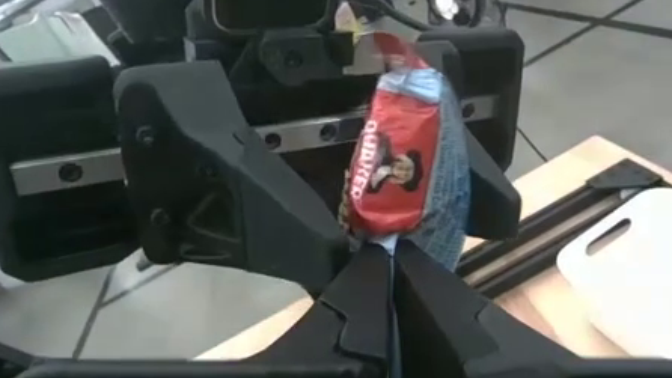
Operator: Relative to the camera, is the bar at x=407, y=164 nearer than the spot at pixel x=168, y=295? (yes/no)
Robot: Yes
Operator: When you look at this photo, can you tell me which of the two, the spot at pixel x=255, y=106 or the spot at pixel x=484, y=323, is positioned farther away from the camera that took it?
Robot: The spot at pixel x=255, y=106
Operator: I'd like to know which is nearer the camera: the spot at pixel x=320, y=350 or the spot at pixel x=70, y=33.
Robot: The spot at pixel x=320, y=350
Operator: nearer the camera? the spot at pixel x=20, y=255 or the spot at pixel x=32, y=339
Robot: The spot at pixel x=20, y=255
